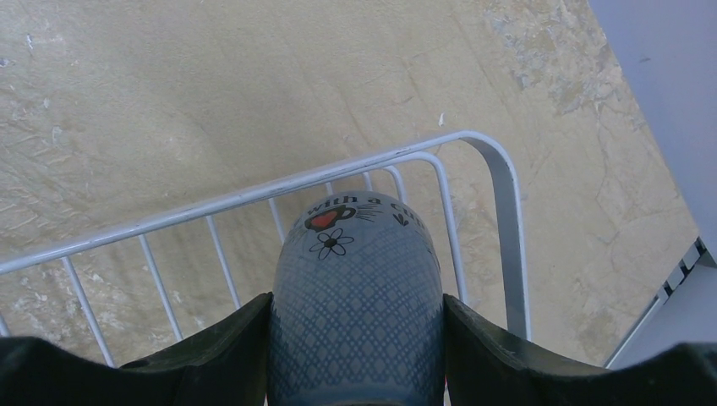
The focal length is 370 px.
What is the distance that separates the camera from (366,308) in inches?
3.93

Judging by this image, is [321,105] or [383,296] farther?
[321,105]

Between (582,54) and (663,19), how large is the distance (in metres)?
0.048

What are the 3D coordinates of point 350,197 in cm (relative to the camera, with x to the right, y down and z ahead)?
(-0.5, -0.4, 13.1)

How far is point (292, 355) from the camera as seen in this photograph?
98mm

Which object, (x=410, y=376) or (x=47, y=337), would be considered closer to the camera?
(x=410, y=376)

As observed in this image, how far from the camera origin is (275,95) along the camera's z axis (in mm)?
193

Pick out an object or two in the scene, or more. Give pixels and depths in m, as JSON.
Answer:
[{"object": "pale blue mug", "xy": [355, 296], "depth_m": 0.101}]

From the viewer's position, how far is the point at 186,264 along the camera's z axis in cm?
19.2

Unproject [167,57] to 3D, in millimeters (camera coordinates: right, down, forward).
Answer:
(-94, -71, 173)

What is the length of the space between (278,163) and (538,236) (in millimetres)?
201

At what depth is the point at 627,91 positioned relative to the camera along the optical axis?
288 mm

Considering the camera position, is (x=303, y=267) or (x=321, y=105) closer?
(x=303, y=267)

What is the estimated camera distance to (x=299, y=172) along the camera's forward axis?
8.03 inches

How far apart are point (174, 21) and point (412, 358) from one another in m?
0.179

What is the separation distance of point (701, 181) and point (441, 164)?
0.844 feet

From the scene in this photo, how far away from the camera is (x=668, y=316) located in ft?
1.281

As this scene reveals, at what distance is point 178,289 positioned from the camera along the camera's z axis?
0.193 meters
